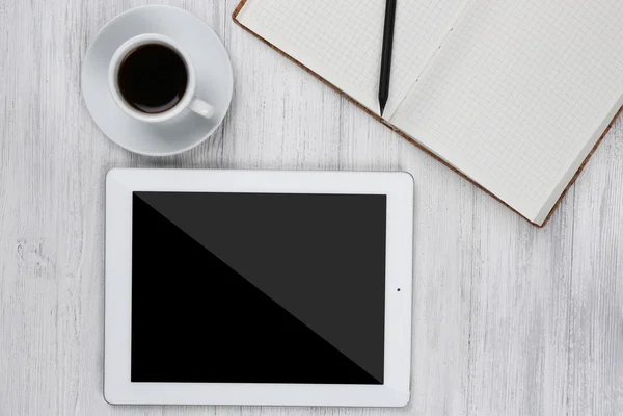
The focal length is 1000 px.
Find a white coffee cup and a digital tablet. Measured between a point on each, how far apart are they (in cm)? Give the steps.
White coffee cup: pixel (175, 109), depth ≈ 74.5 cm
Digital tablet: pixel (258, 287), depth ≈ 79.0 cm
Offset across the image ≈ 14.8 cm
Depth offset = 79.0 − 74.5 = 4.5 cm
Straight-line distance = √(offset across the image² + depth offset²) = √(14.8² + 4.5²) = 15.5 cm
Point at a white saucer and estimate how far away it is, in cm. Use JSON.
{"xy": [205, 74], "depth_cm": 78.2}
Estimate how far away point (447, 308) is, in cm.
81.2
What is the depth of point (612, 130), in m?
0.81
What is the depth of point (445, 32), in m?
0.78
